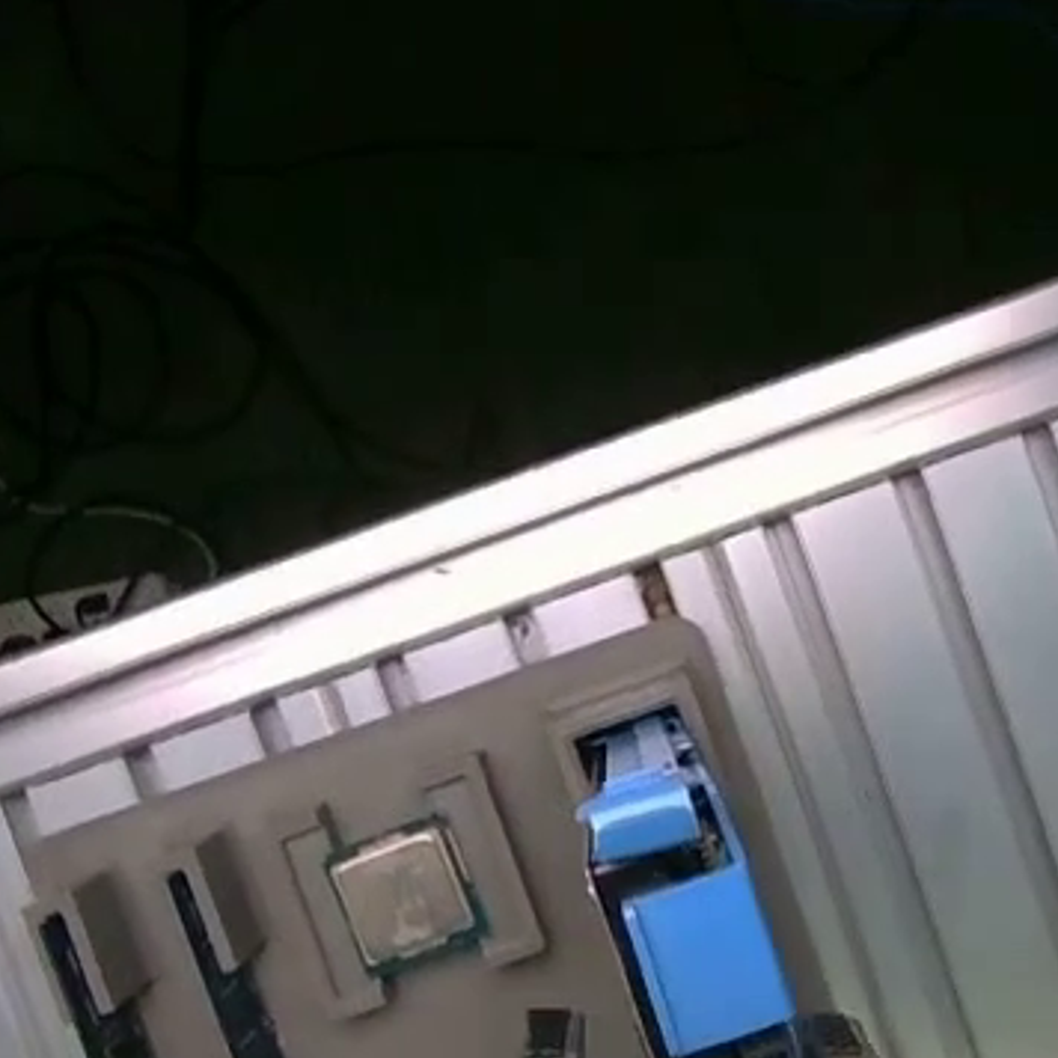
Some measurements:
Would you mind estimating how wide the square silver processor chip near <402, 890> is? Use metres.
Around 0.034 metres, I'd say.

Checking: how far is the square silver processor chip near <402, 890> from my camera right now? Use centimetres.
Around 32.4 centimetres.

